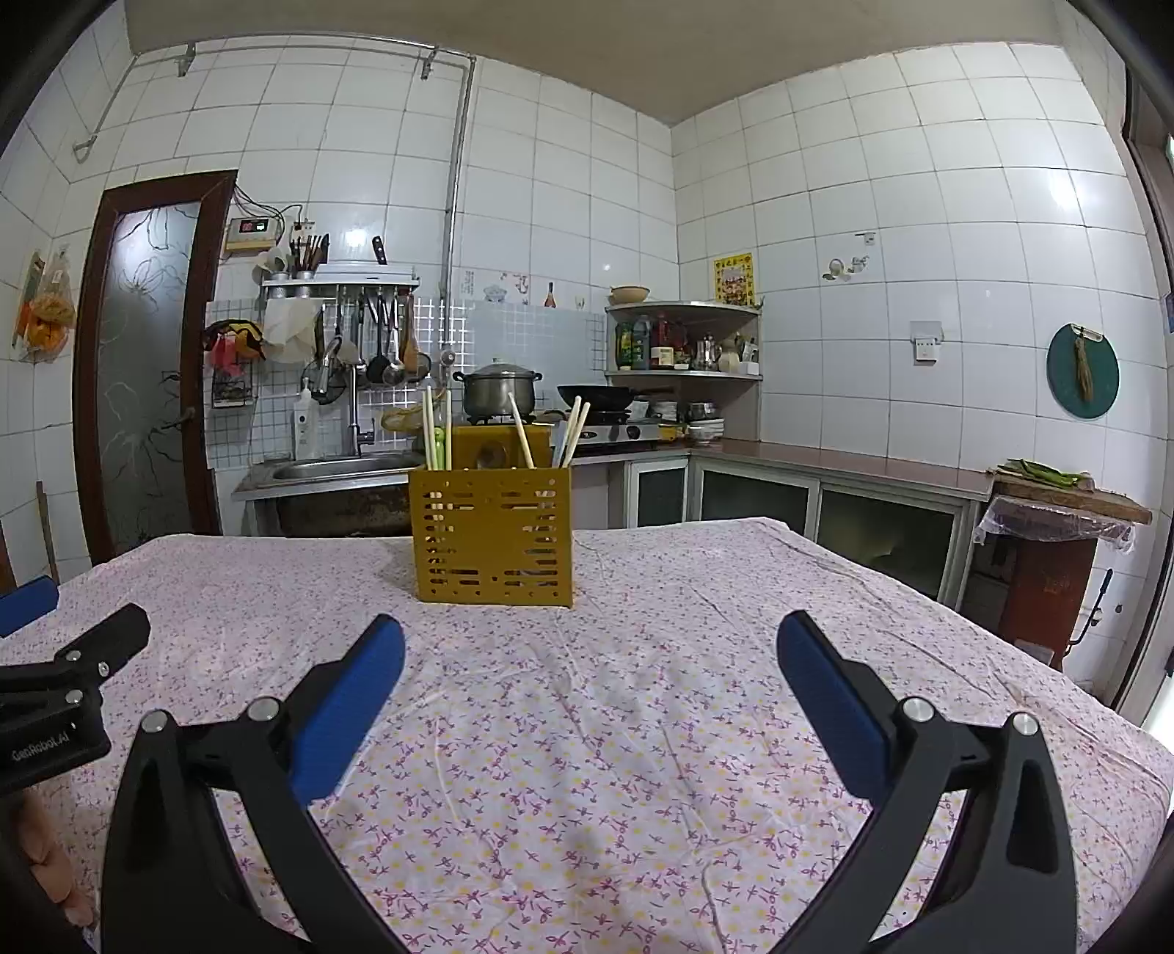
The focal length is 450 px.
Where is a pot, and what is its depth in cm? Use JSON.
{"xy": [491, 385], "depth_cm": 142.3}
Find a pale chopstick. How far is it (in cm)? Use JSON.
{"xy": [519, 435], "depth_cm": 46.0}
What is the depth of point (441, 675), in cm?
29.3
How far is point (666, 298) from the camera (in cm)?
234.1
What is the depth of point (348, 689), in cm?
7.4
